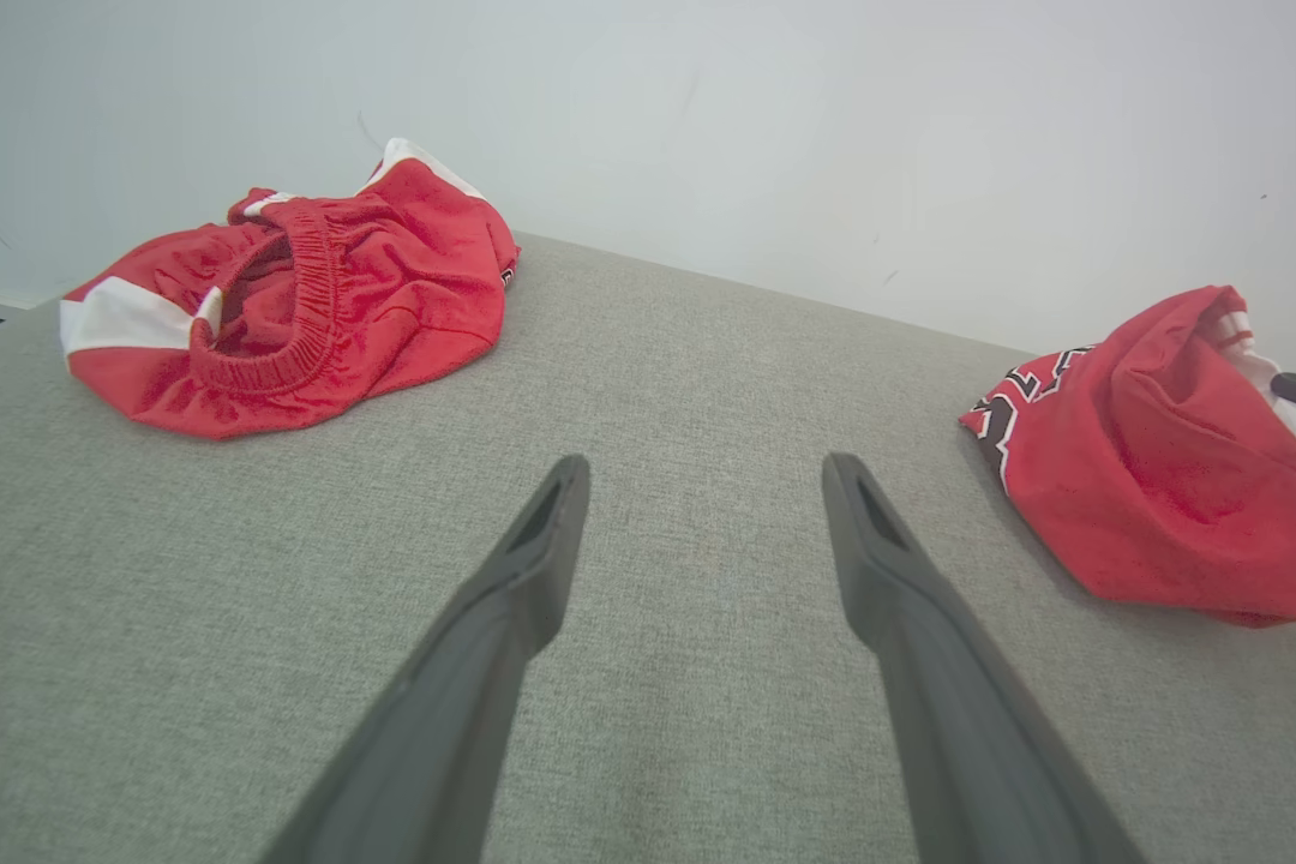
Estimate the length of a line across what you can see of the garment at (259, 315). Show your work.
True size ≈ 23.0 cm
Edge pixels: (83, 380), (506, 224)
Size in pixels = sqrt((506 - 83)^2 + (380 - 224)^2) = 451 px
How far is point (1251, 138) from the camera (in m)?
0.599
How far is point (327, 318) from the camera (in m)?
0.263
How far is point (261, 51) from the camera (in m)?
0.557
